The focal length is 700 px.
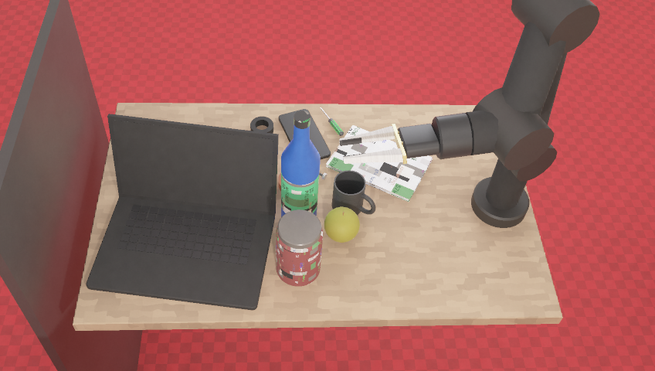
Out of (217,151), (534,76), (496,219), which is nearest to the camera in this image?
(534,76)

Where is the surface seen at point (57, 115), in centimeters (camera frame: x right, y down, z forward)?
(-53.6, -13.9, 138.8)

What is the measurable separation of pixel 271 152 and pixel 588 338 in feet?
4.792

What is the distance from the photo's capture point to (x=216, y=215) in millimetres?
1472

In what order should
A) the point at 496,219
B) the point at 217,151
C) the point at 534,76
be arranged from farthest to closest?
the point at 496,219
the point at 217,151
the point at 534,76

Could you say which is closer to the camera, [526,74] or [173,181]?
[526,74]

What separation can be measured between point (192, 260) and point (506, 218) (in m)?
0.659

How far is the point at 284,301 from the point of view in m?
1.367

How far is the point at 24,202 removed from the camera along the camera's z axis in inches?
47.54

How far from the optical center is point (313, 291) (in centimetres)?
138.6

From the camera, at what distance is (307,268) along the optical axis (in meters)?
1.338

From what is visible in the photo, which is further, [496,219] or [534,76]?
[496,219]

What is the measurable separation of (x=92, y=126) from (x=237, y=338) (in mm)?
908

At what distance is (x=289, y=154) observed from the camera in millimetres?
1324

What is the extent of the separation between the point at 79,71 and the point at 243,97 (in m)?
1.403

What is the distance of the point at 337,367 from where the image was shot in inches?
86.59

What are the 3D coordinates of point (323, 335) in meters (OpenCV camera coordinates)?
(-0.014, 0.485, 2.266)

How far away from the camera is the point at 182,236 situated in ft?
4.704

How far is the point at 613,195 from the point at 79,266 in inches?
79.52

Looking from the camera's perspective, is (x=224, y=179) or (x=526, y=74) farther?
(x=224, y=179)

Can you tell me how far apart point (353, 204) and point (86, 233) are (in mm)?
620

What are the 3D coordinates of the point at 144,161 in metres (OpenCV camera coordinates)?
(-0.373, -0.050, 1.423)

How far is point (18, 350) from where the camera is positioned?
217.9 centimetres
